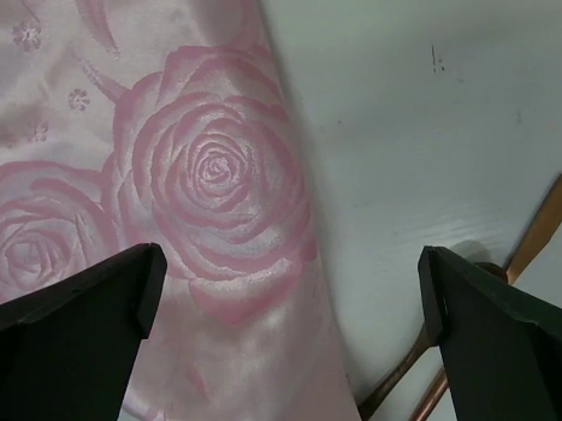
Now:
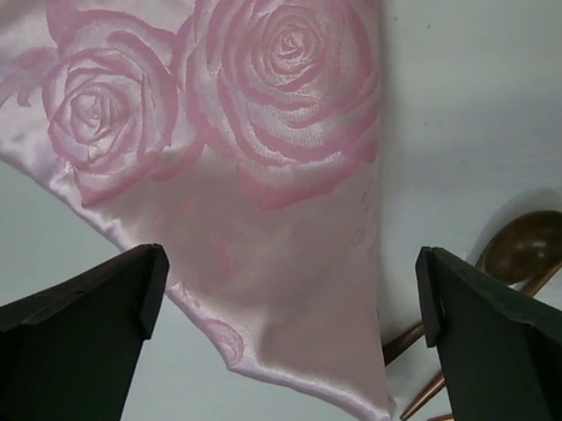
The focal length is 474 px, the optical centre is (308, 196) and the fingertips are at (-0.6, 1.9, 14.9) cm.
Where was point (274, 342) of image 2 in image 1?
out of view
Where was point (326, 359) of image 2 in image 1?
out of view
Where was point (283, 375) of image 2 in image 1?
out of view
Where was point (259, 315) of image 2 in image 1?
out of view
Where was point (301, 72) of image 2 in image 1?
[232, 193]
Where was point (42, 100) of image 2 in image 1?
out of view
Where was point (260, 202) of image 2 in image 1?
[220, 318]
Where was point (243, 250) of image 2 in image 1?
[215, 369]
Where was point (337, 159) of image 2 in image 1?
[283, 264]
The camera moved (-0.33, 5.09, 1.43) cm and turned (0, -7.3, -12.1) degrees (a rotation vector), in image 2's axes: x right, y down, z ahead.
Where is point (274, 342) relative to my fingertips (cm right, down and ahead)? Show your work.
Match in image 1: out of view, so can't triangulate
Depth by eye: about 21.8 cm
Right of the camera = (x - centre x) * depth / focal length = (274 - 308) * 21.8 / 474 = -1.6 cm
Down from the camera = (y - centre y) * depth / focal length = (342 - 196) * 21.8 / 474 = 6.7 cm
Offset = (right, down, depth) - fingertips = (-1.6, 6.7, 21.8) - (-0.6, 1.9, 14.9) = (-1.0, 4.8, 6.9) cm
Would closing now pinch that exact spot? no
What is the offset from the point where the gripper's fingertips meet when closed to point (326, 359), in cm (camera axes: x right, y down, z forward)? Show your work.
Match in image 1: out of view, so can't triangulate
Depth by eye: about 22.9 cm
Right of the camera = (x - centre x) * depth / focal length = (326 - 308) * 22.9 / 474 = 0.9 cm
Down from the camera = (y - centre y) * depth / focal length = (359 - 196) * 22.9 / 474 = 7.9 cm
Offset = (right, down, depth) - fingertips = (0.9, 7.9, 22.9) - (-0.6, 1.9, 14.9) = (1.5, 6.0, 8.0) cm
Would closing now pinch that exact spot? no
